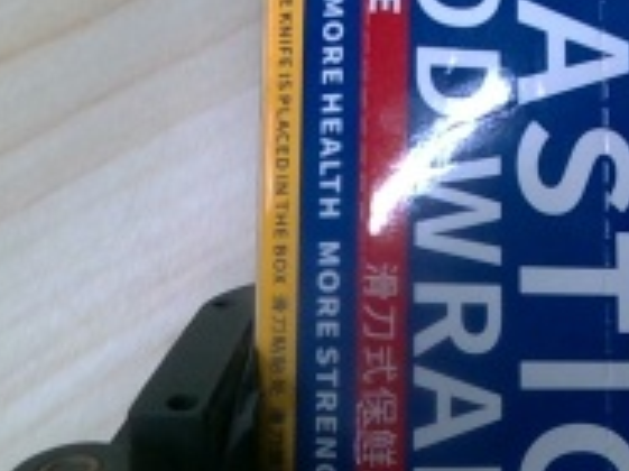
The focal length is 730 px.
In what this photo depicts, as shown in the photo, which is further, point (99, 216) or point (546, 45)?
point (99, 216)

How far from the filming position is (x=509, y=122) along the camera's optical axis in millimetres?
89

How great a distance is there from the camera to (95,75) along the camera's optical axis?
140mm

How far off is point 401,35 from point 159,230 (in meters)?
0.065

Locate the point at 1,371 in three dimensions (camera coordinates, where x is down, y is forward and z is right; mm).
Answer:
(24, 134, -55)

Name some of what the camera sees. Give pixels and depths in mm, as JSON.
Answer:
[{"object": "plastic wrap box", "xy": [486, 223], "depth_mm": 87}]

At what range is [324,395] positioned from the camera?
0.084m

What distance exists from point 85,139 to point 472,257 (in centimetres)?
8.2

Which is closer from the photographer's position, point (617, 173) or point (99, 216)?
point (617, 173)

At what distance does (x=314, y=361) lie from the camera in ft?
0.280

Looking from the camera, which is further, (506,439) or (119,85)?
(119,85)

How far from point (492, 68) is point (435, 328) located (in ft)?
0.108

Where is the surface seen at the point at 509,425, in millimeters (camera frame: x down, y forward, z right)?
(22, 82, 23)

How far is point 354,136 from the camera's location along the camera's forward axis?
90 millimetres

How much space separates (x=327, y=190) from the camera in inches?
3.50

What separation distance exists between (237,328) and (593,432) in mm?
45

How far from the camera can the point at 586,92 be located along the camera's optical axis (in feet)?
0.293

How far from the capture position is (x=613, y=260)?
0.085 m
